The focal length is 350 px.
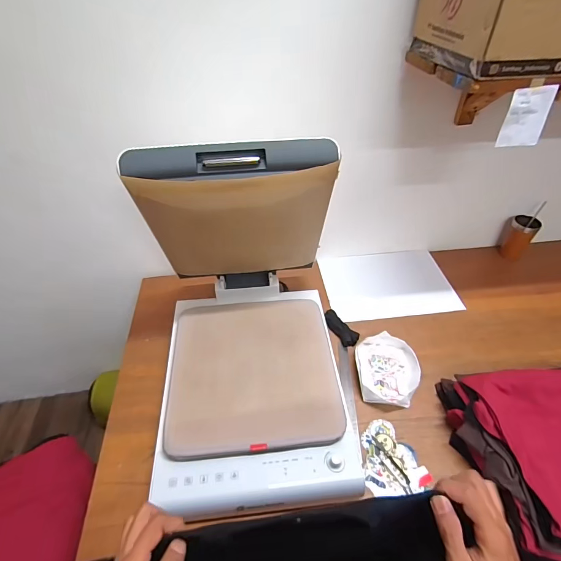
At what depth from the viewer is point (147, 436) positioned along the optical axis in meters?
0.845

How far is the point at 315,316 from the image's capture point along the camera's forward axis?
95.0 cm

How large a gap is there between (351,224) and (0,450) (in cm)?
188.2

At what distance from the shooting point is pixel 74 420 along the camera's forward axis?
1665 mm

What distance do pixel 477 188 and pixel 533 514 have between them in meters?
1.085

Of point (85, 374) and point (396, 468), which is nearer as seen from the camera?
point (396, 468)

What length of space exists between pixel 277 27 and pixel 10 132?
120.8 centimetres

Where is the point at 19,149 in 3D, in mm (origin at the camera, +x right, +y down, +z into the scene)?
(-1148, -577, 1524)

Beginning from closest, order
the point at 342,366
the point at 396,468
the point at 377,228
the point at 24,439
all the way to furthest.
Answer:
the point at 396,468
the point at 342,366
the point at 377,228
the point at 24,439

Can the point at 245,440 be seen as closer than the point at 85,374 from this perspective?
Yes

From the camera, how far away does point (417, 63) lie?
76.7 cm

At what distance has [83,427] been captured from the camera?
1644mm

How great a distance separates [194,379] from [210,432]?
0.422 feet

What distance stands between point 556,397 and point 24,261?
7.057 ft

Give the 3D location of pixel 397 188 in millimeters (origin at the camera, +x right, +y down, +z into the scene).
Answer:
(454, -359, 1344)

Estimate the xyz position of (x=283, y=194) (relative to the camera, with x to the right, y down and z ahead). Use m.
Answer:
(0.006, -0.190, 0.761)

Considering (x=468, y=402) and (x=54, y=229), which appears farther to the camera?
(x=54, y=229)

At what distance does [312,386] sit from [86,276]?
5.052 feet

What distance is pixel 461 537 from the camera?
0.340 m

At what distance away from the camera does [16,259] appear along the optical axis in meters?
1.698

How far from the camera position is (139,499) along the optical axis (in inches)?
29.68

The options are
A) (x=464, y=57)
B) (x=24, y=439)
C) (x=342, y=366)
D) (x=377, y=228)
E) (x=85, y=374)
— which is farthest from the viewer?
(x=85, y=374)

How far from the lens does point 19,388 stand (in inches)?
70.15
